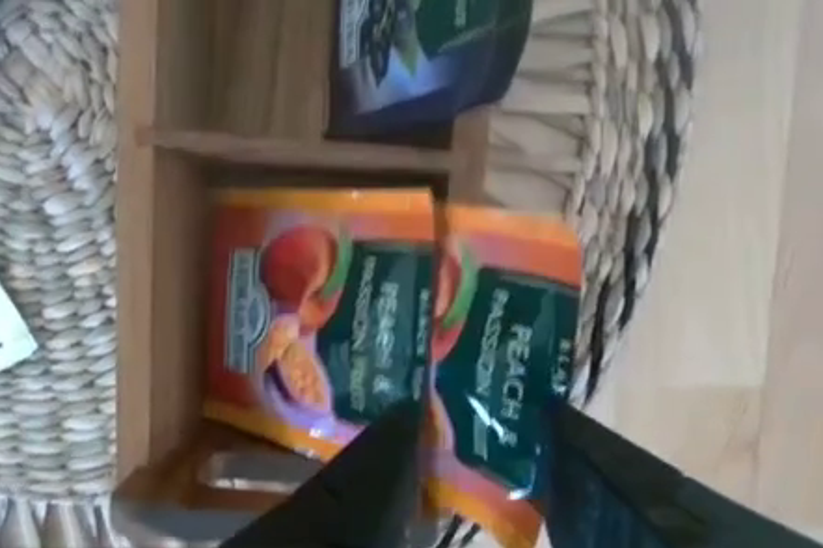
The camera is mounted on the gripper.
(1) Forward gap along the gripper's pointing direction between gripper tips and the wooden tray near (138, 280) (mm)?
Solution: The forward distance from the fingertips along the gripper's axis to the wooden tray near (138, 280) is 37 millimetres.
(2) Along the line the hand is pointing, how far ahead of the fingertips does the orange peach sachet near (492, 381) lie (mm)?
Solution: To be level with the orange peach sachet near (492, 381), the gripper must still advance 5 millimetres.
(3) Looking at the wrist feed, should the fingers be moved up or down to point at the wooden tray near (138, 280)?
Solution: For the jaws to point directly at the wooden tray near (138, 280), the camera frame direction is up.
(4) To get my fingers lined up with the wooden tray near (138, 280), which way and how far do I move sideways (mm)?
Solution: With respect to the gripper tips, the lateral displacement of the wooden tray near (138, 280) is 73 millimetres to the left.
